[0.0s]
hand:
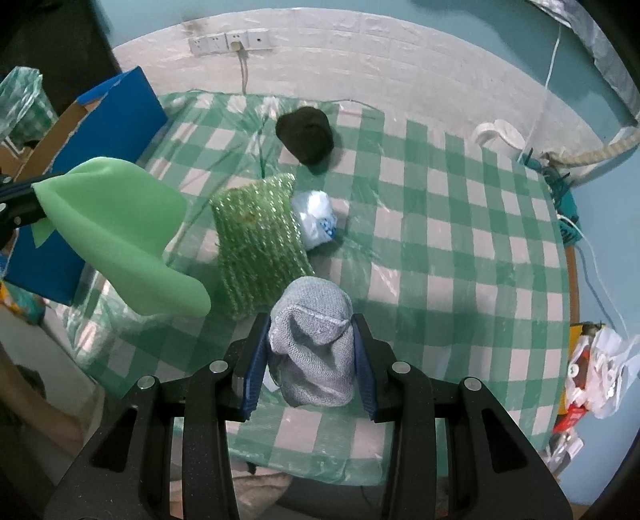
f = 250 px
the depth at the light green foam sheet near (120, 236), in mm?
119 mm

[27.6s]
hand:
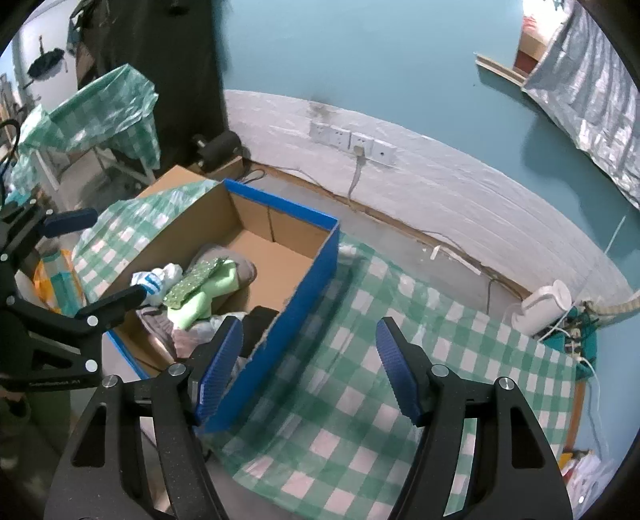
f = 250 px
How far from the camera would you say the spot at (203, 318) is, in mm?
301 mm

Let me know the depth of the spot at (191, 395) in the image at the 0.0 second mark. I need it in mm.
61 mm

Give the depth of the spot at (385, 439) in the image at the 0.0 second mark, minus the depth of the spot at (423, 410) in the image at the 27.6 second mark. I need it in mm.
94 mm

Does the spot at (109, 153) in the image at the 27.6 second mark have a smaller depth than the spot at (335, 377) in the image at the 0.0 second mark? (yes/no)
no

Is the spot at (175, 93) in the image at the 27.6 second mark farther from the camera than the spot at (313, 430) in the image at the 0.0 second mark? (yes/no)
yes

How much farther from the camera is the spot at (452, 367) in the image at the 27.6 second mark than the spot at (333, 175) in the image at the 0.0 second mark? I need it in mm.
56 mm

